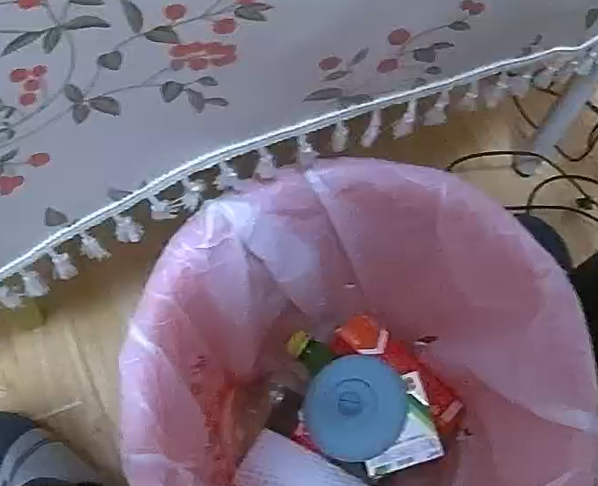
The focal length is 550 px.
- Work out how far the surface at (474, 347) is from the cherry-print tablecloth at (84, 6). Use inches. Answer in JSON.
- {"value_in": 14.0}
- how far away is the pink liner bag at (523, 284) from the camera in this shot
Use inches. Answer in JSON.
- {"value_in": 13.5}
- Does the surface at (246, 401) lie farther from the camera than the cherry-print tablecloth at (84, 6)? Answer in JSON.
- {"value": true}
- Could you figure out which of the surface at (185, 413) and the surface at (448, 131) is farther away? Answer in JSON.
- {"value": "surface at (448, 131)"}
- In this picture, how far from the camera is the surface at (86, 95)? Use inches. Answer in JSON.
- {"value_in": 8.3}
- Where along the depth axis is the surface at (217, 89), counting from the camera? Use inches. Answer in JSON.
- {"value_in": 9.6}
